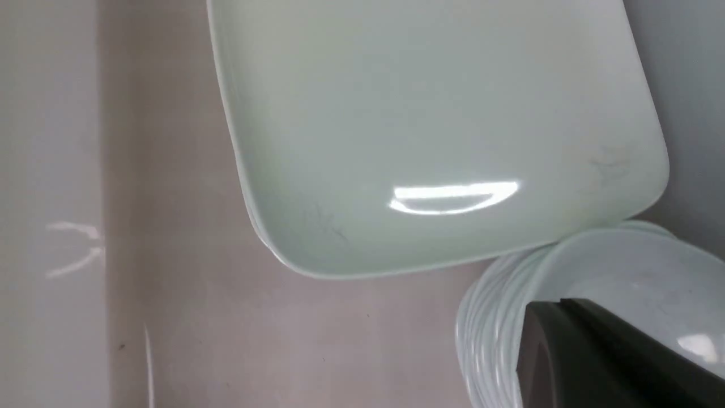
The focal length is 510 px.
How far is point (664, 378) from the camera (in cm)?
8.5
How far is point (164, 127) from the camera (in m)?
0.316
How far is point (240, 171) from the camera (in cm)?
25.2
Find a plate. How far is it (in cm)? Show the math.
Location: (430, 130)
Edges: (232, 139), (663, 139)
Span in pixels = 663 - 232 = 431 px
True span ≈ 23.7 cm
Depth = focal length · true span / span in pixels = 510 · 23.7 / 431 = 28.0 cm
